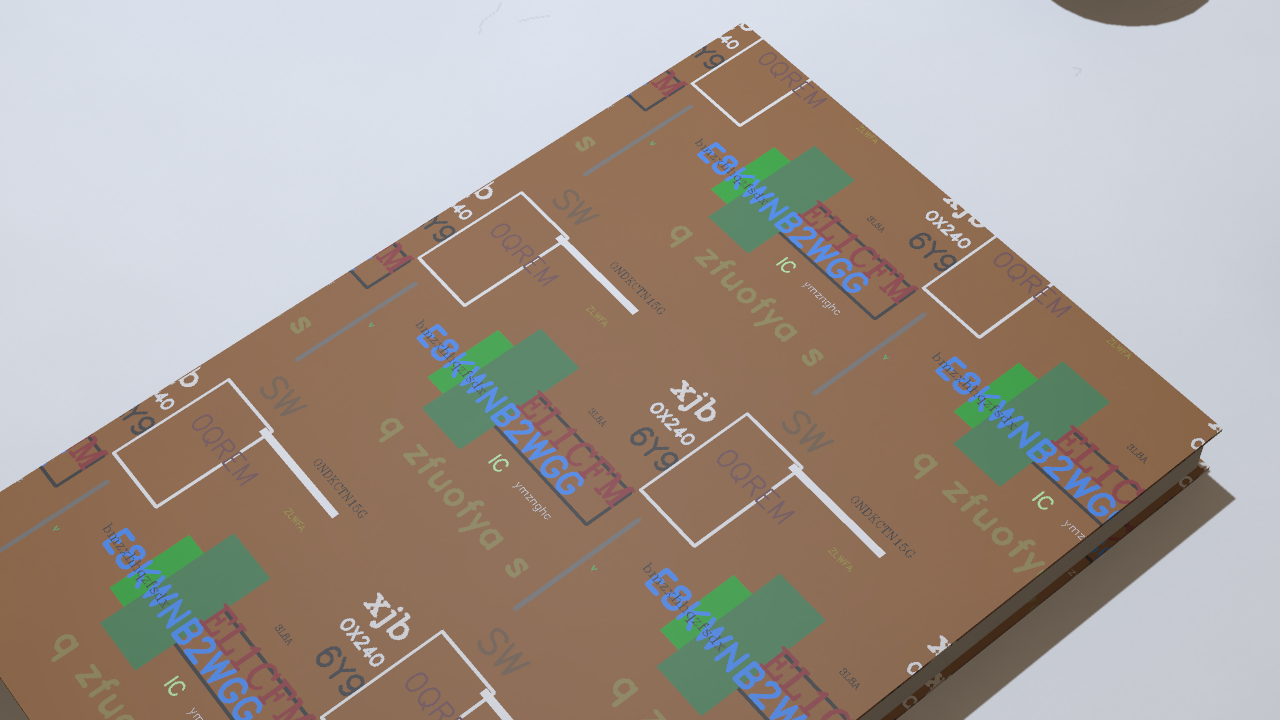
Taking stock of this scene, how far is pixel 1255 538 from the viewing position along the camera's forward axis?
393 millimetres

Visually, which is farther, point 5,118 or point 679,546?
point 5,118

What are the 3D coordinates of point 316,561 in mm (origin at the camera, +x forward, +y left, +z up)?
(383, 59, -37)

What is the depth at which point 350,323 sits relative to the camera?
41.3cm

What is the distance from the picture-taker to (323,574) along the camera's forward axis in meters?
0.381

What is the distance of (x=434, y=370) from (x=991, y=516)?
110 millimetres

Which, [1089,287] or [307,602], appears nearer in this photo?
[307,602]

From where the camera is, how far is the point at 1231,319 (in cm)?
42.2

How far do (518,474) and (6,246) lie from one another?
134 mm

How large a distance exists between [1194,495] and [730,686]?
101mm

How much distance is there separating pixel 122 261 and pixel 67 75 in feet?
0.189

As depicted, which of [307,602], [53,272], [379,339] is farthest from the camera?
[53,272]

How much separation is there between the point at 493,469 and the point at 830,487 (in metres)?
0.063

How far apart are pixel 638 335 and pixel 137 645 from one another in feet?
0.364

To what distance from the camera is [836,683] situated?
364 millimetres

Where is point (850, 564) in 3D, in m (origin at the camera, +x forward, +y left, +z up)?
(0.378, -0.038, -0.037)

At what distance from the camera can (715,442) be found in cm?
39.4

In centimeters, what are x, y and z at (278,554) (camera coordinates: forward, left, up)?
(38.4, 6.6, -3.6)

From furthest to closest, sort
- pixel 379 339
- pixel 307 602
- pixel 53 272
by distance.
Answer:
pixel 53 272 → pixel 379 339 → pixel 307 602

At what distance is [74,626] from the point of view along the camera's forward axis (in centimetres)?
37.8

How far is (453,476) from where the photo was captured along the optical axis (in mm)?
392

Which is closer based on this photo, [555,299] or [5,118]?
[555,299]

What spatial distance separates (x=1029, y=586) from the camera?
381 millimetres
